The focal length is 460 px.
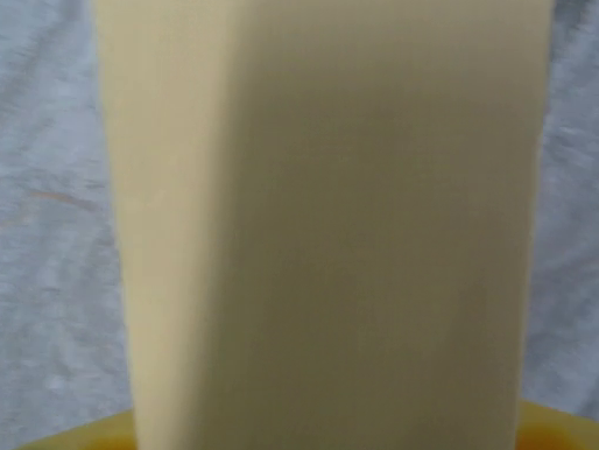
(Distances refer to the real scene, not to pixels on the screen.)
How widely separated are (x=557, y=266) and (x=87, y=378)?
20.4cm

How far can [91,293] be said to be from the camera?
144mm

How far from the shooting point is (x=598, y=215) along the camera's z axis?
0.212 m

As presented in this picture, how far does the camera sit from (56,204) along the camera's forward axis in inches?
5.28

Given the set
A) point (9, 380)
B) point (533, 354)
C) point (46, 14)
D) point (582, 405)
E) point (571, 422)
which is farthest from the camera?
point (582, 405)

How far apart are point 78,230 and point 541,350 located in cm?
21.5

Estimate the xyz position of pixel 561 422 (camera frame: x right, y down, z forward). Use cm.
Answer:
(4.1, 3.1, 6.8)

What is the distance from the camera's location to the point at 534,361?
22.3 cm

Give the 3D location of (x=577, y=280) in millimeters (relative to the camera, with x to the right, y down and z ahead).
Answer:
(139, 28, 219)

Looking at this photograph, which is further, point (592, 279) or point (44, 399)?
point (592, 279)

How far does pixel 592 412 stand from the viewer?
0.252m

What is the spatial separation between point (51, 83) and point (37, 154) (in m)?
0.020

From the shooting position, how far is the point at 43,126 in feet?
0.421

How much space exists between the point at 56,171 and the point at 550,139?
188 millimetres

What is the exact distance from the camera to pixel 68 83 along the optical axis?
12.8 cm

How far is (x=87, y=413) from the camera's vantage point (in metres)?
0.153

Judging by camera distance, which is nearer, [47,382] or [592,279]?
[47,382]

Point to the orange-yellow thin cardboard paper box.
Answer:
[331, 241]
